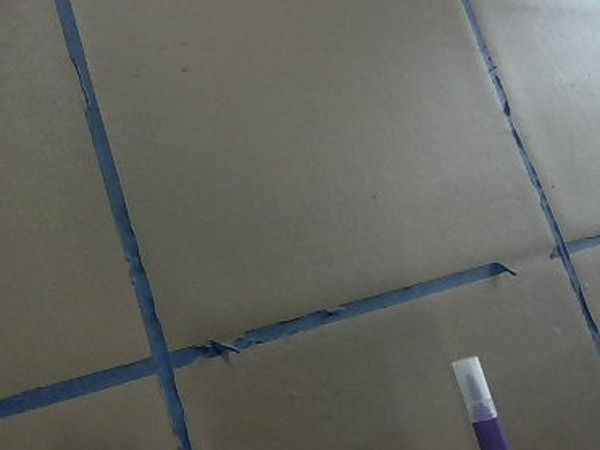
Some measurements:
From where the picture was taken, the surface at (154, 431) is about 16.5 inches away.
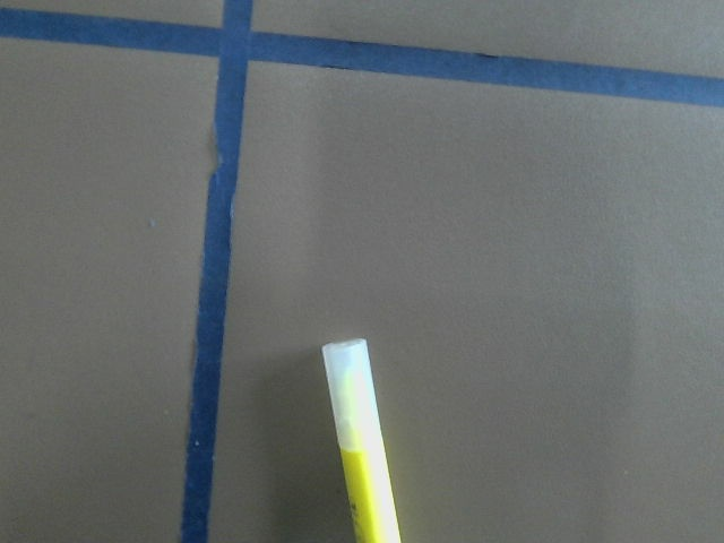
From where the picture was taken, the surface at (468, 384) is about 7.5 inches away.
